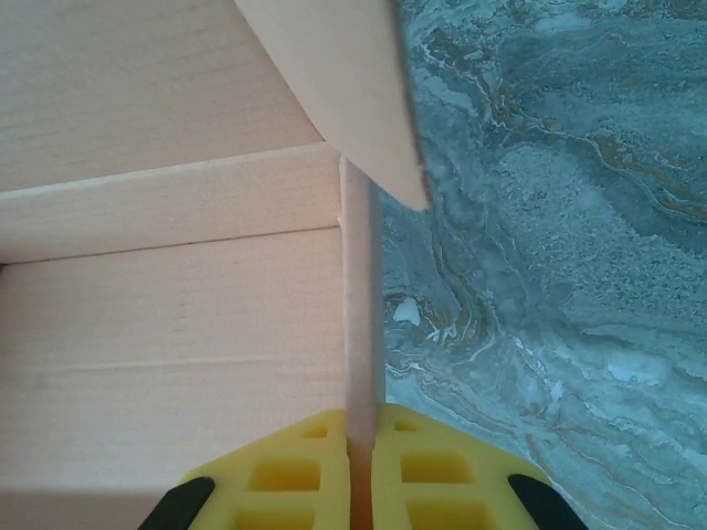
Between the point at 283,288 and the point at 679,498, what's the distance (meters)?
0.182

Compare the depth of the point at 679,498 and the point at 192,381. Which is farther?
point at 679,498

Based on this photo, what's the distance between the point at 559,352 and the point at 192,381 (meters)?
0.178

How far is it from the point at 537,136 over to the point at 573,318 (meters)?
0.120

Can you tell how far the point at 283,288 is from the camera (meters)?
0.147

